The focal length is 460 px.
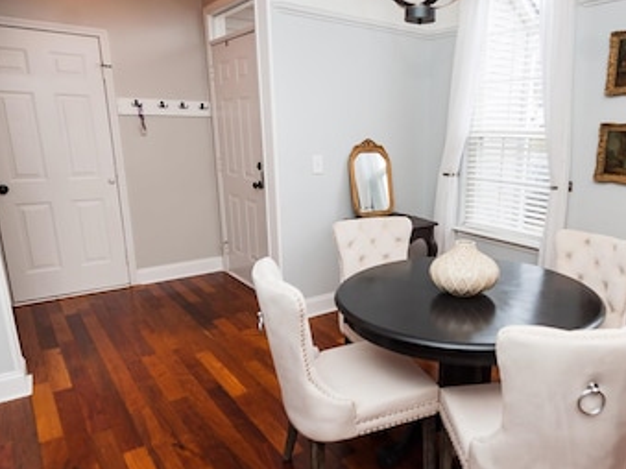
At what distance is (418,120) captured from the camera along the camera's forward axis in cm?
381

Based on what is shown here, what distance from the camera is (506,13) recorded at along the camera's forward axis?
3.02 m

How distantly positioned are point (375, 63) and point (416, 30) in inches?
18.9

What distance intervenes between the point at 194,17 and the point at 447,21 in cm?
228

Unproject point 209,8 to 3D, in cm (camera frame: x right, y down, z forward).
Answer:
(-83, -195, 429)

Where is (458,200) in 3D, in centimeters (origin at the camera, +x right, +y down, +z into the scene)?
(119, -27, 357)

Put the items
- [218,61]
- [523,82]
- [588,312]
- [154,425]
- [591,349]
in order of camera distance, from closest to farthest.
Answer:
[591,349] → [588,312] → [154,425] → [523,82] → [218,61]

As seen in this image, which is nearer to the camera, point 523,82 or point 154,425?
point 154,425

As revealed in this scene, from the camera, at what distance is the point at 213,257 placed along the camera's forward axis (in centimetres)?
487

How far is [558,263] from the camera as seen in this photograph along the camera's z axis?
2225 mm

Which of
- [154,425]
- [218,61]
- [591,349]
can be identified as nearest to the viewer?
[591,349]

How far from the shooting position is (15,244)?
408 centimetres

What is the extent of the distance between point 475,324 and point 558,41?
2.08 m

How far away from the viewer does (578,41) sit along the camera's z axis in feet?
8.46

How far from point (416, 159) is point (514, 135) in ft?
3.14

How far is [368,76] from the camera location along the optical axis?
3.53 metres

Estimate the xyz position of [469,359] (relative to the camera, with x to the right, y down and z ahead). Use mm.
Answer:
(487, 382, 1349)

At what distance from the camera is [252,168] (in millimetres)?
4125

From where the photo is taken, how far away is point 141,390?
2.69m

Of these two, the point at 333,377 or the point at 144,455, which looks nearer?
the point at 333,377

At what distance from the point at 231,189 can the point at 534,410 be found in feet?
12.5

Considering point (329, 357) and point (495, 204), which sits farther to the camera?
point (495, 204)

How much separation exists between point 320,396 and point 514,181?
7.57ft
